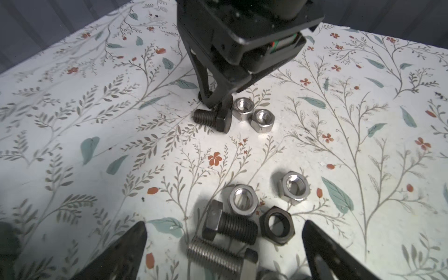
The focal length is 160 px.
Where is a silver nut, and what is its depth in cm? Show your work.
Location: (263, 118)
Endpoints: (258, 132), (266, 109)
Span in pixels = √((266 − 258)² + (132 − 109)²) = 24 px
Actual span ≈ 2.8 cm
Distance = focal length × actual span ÷ span in pixels = 160 × 2.8 ÷ 24 = 18.7 cm
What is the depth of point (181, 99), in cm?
20.3
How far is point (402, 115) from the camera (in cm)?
19.3
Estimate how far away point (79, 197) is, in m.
0.142
